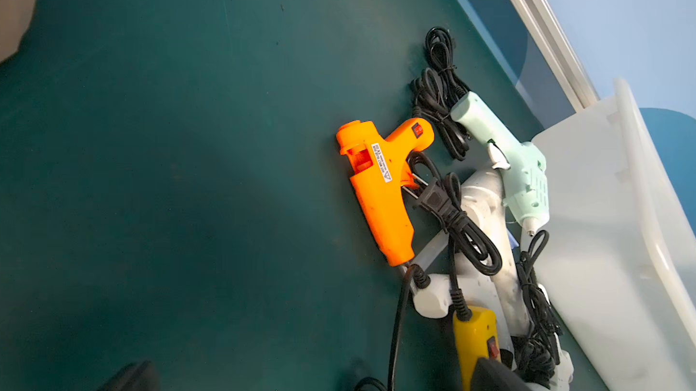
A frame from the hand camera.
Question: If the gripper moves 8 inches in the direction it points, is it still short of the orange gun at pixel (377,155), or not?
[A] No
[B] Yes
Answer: [A] No

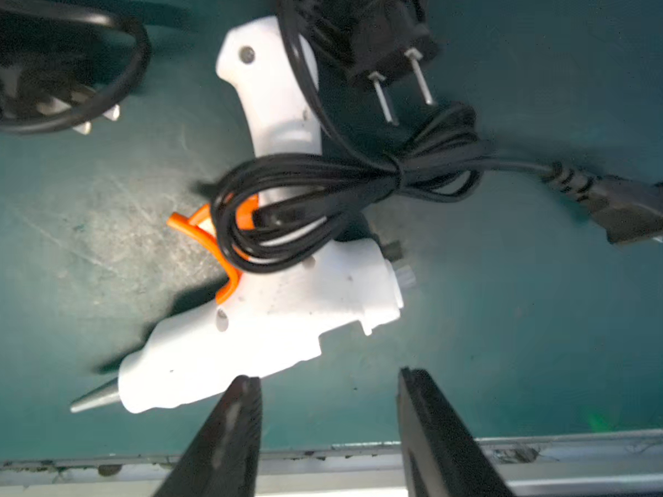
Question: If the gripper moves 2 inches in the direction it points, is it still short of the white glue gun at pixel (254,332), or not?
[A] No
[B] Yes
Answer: [A] No

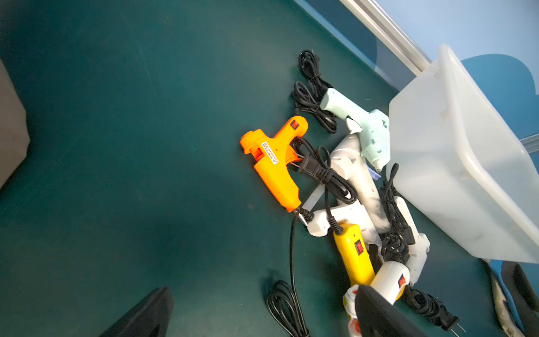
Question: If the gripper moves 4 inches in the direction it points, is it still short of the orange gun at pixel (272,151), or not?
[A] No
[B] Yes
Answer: [B] Yes

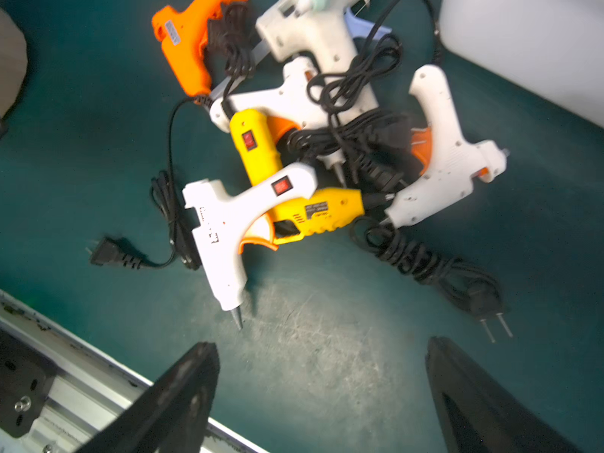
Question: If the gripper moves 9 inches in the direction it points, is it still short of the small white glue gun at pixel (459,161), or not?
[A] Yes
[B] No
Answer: [B] No

